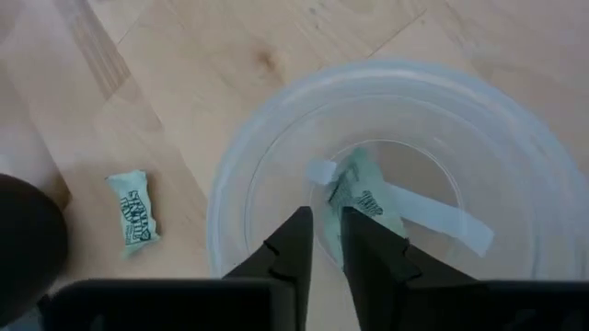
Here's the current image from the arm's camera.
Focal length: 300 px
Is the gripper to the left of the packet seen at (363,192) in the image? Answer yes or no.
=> Yes
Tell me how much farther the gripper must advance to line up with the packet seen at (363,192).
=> 12 mm
